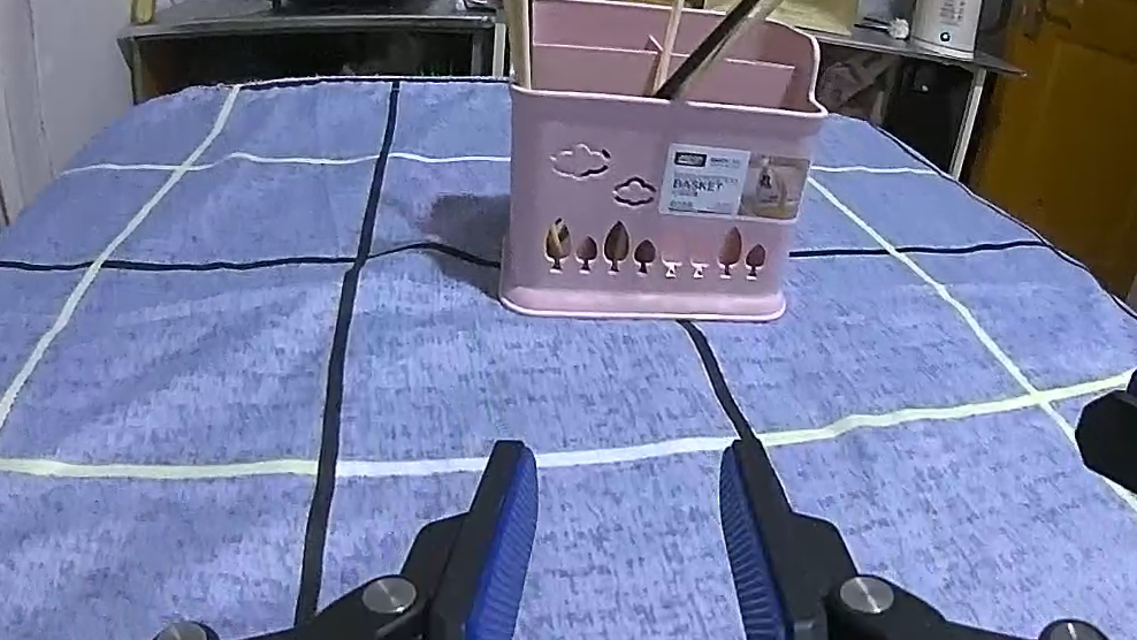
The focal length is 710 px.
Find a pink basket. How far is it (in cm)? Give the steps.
Pixel: (657, 210)
Opposite edges: (511, 153), (806, 170)
Apparent size = sqrt((806 - 511)**2 + (170 - 153)**2) = 295 px
Actual size ~ 13.8 cm
Depth = focal length * actual size / apparent size = 710 * 13.8 / 295 = 33.2 cm
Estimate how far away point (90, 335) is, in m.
0.27
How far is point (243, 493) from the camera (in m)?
0.21
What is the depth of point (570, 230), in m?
0.33
